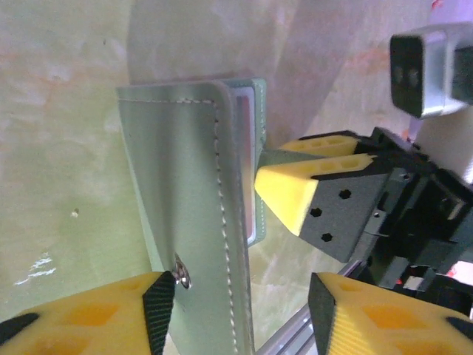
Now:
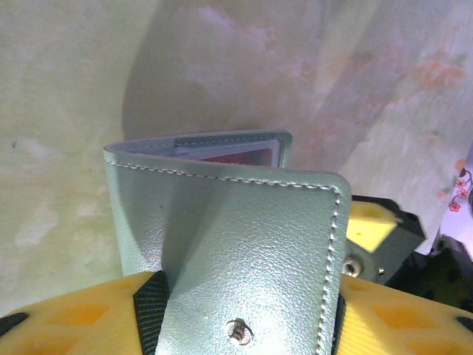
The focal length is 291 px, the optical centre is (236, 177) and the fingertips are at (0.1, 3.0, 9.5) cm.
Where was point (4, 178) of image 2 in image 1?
[98, 68]
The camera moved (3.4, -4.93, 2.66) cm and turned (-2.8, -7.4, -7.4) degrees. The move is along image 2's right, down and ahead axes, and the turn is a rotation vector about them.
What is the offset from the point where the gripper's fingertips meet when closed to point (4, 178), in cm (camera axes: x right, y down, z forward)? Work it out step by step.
Same point in image 1: (98, 68)
Lens distortion: small
Corrected for the turn = (98, 68) rotated by (2.8, 7.4, 7.4) degrees = (155, 43)
Disparity in x = 155 - 4 = 151 px
Pixels from centre = 155 - 236 = -81 px
Depth = (focal length * move right - pixels from centre * move ahead) / disparity = (291 * 3.4 - (-81) * 2.66) / 151 = (989.4 - (-215.46)) / 151 = 1204.86 / 151 = 8.0 cm
Right of the camera = (x - centre x) * depth / focal length = (4 - 236) * 8.0 / 291 = -6.4 cm
Down from the camera = (y - centre y) * depth / focal length = (178 - 177) * 8.0 / 291 = 0.0 cm
From the fingertips = (right, down, depth) - fingertips = (-6.4, 0.0, 8.0) - (0.1, 3.0, 9.5) = (-6.5, -3.0, -1.5) cm
Between the fingers? no
